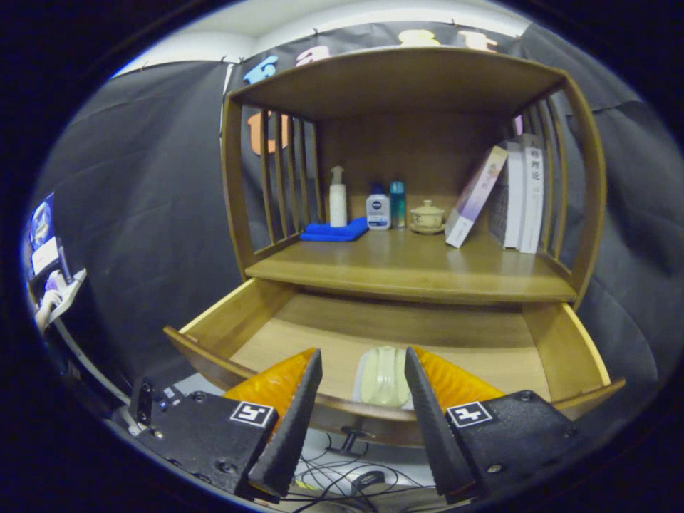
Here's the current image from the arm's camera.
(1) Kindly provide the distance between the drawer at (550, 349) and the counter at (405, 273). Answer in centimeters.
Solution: 26.4cm
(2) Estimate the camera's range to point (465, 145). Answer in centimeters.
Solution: 44.8cm
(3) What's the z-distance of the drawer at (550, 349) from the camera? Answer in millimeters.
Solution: 188mm
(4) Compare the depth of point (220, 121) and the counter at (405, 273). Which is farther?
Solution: point (220, 121)
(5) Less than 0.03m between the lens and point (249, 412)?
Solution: no
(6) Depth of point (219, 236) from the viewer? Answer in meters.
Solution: 1.141m
